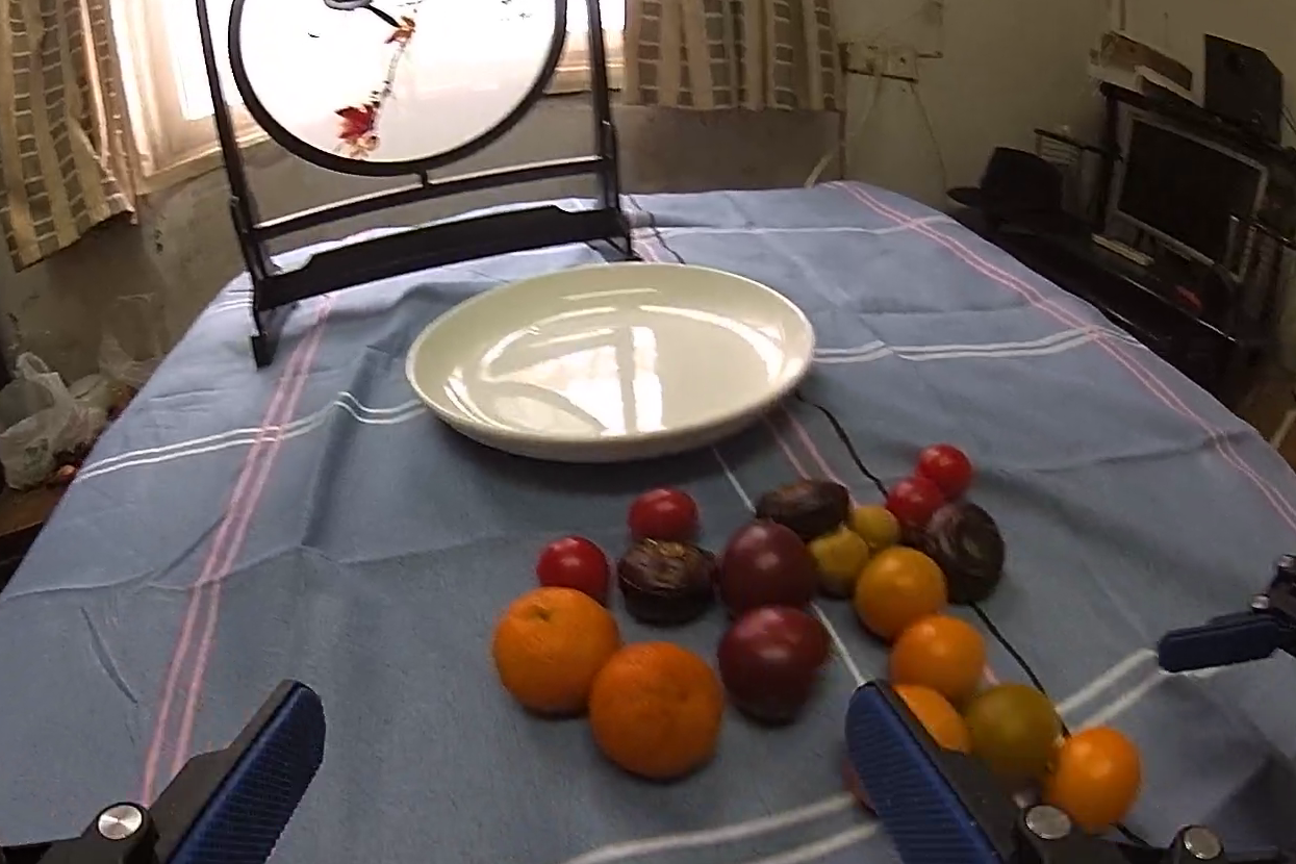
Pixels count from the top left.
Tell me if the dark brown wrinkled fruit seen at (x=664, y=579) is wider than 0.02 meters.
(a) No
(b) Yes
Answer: (b) Yes
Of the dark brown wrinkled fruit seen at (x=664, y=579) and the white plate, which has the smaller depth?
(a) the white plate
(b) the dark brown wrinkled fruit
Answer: (b) the dark brown wrinkled fruit
